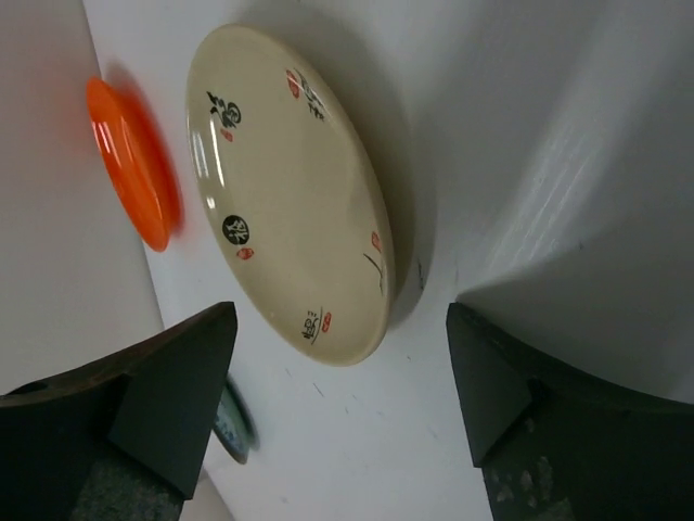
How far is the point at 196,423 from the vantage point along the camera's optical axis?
4.40 inches

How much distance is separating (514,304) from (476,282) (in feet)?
0.044

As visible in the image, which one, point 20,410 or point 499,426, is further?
point 499,426

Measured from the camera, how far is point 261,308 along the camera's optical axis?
0.242 metres

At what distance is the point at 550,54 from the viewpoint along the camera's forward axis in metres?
0.091

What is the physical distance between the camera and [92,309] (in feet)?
1.762

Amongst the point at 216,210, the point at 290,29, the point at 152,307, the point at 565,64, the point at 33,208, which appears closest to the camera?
the point at 565,64

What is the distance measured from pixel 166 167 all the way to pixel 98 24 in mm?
122

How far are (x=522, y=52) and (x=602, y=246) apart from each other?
4.8 centimetres

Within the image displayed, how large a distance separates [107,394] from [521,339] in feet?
0.355

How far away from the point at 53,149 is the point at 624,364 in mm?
472

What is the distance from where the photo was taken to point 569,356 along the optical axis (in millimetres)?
118

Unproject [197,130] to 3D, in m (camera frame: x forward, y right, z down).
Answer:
(0.224, -0.084, -0.067)

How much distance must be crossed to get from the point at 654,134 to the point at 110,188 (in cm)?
49.7

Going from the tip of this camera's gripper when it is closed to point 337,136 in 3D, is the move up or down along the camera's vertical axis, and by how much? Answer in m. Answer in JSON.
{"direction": "up", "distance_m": 0.059}

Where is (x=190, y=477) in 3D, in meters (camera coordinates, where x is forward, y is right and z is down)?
(0.108, -0.043, 0.056)

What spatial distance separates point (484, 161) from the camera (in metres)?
0.114

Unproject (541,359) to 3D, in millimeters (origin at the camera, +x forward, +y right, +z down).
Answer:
(93, 41, 23)

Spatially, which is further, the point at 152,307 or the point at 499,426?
the point at 152,307

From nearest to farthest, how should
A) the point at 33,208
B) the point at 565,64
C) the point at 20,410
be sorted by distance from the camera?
1. the point at 20,410
2. the point at 565,64
3. the point at 33,208

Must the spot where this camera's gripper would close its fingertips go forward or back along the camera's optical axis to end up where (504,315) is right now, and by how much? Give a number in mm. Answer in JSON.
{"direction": "back", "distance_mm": 19}

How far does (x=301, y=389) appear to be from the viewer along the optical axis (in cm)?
28.9

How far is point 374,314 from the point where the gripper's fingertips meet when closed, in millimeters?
22

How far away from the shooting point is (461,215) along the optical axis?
12.7 centimetres

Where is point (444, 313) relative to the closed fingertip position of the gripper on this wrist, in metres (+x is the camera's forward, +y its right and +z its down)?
(0.001, 0.037, 0.001)

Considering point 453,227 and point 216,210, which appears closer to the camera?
point 453,227

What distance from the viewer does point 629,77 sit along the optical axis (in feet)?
0.270
